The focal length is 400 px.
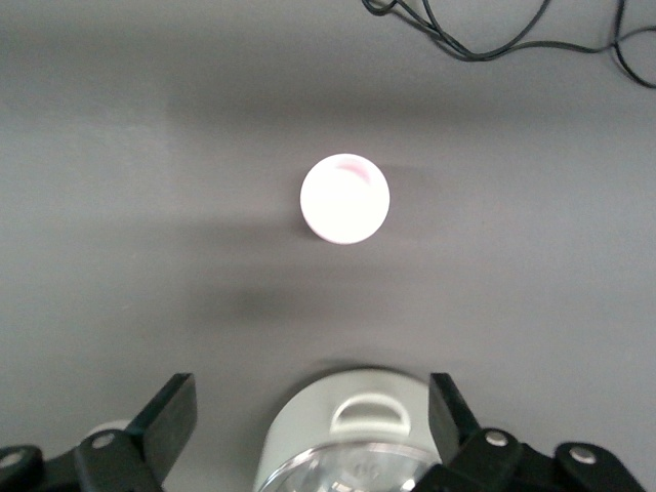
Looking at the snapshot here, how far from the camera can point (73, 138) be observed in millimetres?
427

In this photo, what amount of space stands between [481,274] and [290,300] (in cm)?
21.6

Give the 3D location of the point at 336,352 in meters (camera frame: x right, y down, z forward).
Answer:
(0.007, 0.124, 0.469)

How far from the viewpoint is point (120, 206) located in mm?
441

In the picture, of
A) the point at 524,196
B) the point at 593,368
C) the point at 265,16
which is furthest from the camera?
the point at 593,368

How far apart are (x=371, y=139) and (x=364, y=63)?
7.6cm

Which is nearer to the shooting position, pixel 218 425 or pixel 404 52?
pixel 404 52

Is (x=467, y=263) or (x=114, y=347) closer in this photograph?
(x=467, y=263)

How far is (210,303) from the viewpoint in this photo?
463mm

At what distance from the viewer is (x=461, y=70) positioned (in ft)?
1.296

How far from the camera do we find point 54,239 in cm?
45.4

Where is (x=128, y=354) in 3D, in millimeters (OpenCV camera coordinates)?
(-248, 131, 483)

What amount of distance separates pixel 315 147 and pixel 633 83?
1.062ft

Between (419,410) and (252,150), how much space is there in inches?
12.54

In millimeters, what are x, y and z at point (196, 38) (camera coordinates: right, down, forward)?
(-137, -212, 399)

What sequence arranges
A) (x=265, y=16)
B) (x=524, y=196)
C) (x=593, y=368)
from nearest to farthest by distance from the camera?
(x=265, y=16) < (x=524, y=196) < (x=593, y=368)

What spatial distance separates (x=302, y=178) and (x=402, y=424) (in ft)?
0.859

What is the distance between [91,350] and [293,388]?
25.3 centimetres

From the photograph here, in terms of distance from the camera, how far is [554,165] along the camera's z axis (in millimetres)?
411

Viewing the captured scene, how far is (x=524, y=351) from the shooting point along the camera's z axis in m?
0.458

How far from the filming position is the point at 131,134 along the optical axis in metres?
0.423

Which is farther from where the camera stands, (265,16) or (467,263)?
(467,263)

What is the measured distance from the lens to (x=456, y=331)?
0.456m
